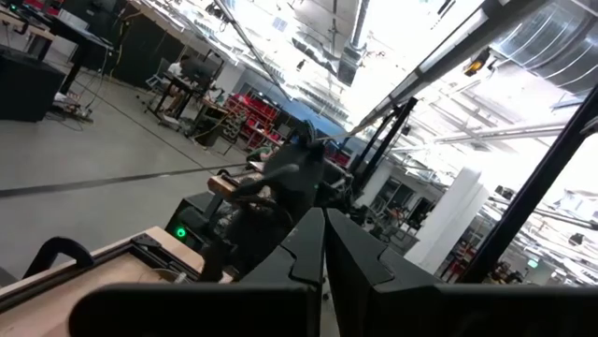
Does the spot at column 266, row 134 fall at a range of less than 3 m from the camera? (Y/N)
N
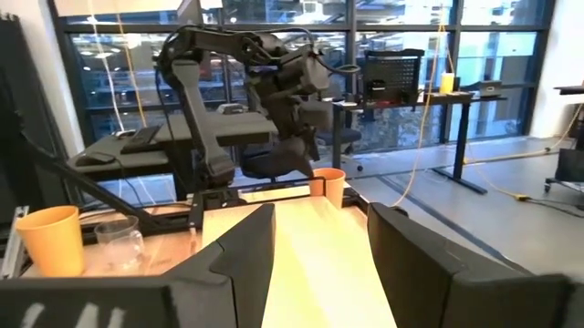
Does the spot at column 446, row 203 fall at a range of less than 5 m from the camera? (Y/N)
Y
